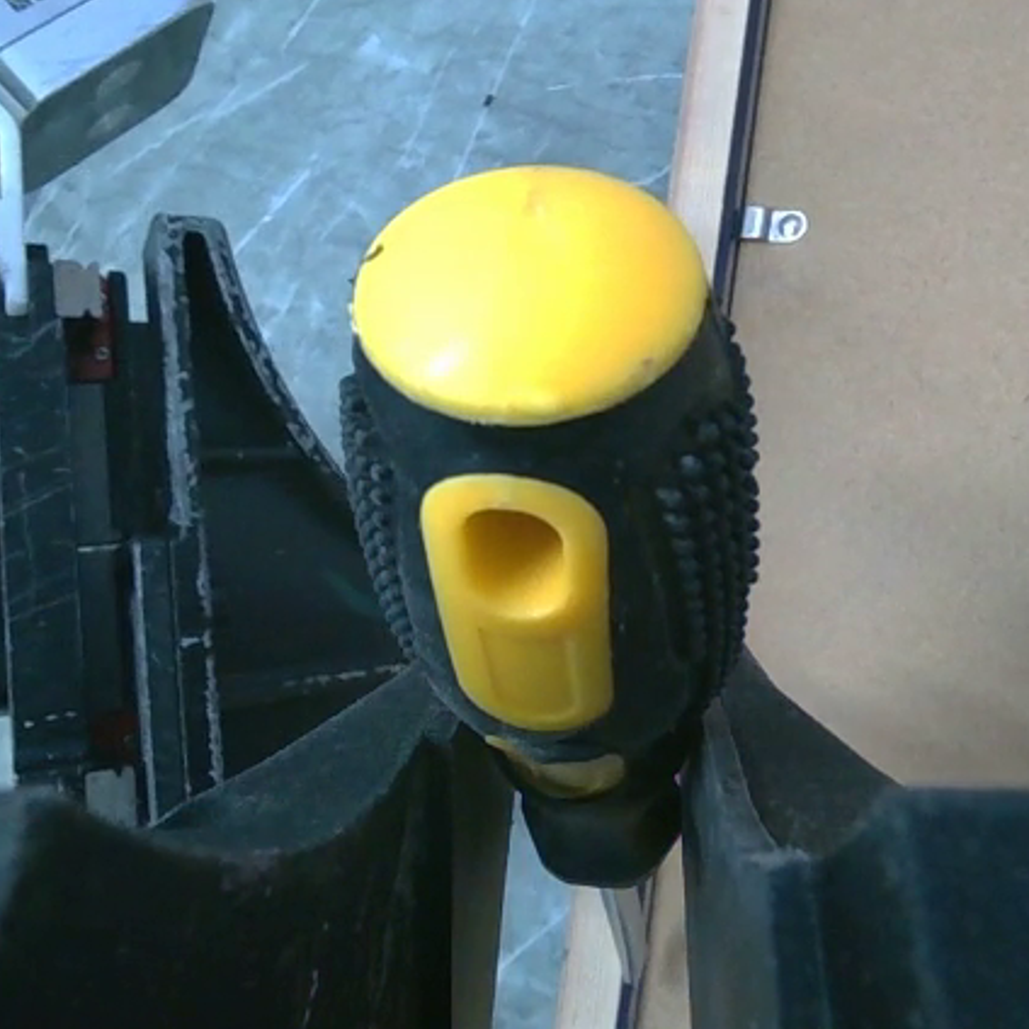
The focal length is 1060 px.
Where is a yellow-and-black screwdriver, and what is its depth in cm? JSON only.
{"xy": [542, 396], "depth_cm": 6.2}
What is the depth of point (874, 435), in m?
0.230
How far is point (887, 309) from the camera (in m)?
0.234
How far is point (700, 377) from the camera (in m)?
0.068
